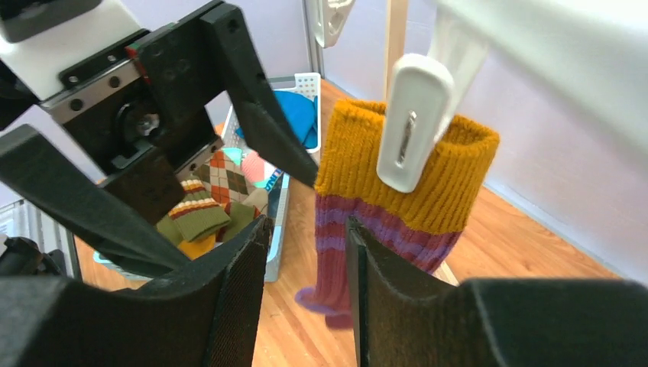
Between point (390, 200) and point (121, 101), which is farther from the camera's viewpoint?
point (121, 101)

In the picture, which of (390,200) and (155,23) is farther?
(155,23)

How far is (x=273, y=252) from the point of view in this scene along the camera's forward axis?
1.599 feet

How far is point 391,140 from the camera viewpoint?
0.324ft

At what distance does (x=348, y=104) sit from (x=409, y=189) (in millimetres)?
39

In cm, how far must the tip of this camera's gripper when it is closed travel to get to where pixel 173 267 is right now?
7.1

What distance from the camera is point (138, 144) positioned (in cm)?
18.3

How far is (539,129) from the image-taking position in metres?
0.513

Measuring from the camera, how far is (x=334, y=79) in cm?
94.3

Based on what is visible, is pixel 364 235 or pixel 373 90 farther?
pixel 373 90

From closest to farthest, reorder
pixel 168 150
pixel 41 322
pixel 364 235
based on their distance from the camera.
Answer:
pixel 41 322 < pixel 364 235 < pixel 168 150

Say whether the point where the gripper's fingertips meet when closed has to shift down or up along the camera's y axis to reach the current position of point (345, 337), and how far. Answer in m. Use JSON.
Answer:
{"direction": "down", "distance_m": 0.207}

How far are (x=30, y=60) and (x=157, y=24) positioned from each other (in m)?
0.642

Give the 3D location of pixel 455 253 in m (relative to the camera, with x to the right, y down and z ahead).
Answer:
(0.224, 0.121, 0.549)

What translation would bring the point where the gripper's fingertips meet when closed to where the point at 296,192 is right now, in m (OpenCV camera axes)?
(-0.045, 0.003, 0.524)

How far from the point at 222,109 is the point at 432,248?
0.830 m

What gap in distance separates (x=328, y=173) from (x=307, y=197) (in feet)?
1.740

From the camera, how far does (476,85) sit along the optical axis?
0.574 m

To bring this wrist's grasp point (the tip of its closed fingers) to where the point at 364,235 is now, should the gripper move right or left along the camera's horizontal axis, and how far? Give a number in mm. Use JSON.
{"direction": "right", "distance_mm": 21}

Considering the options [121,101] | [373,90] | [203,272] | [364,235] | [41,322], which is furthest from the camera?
[373,90]

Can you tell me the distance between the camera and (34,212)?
70.0 cm

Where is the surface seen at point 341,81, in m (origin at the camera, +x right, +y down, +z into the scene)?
(0.056, -0.279, 0.915)

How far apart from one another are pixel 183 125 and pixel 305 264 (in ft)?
1.307

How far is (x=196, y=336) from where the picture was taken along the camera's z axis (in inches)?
2.54

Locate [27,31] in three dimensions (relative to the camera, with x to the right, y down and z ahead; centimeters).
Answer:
(-12.3, -6.3, 13.7)

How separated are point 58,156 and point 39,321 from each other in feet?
0.432

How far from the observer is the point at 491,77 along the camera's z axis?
54.1 cm
